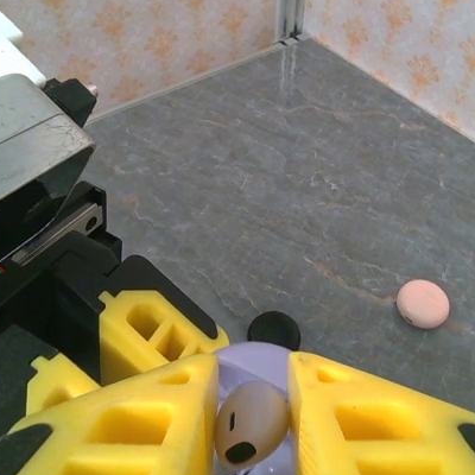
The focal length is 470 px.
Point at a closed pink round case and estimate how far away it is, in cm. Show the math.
Position in the image: (423, 303)
Edges: (406, 321), (440, 287)
Size in the image = sqrt((440 - 406)^2 + (321 - 287)^2) = 48 px
True size ≈ 4.9 cm
Depth = focal length * true size / size in the image = 470 * 4.9 / 48 = 48.0 cm
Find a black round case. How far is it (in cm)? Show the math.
Position in the image: (272, 329)
Edges: (251, 323), (300, 334)
Size in the image = sqrt((300 - 251)^2 + (334 - 323)^2) = 50 px
True size ≈ 4.6 cm
Depth = focal length * true size / size in the image = 470 * 4.6 / 50 = 43.2 cm
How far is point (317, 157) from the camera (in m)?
0.616
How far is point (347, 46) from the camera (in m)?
0.798
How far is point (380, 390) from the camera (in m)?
0.073
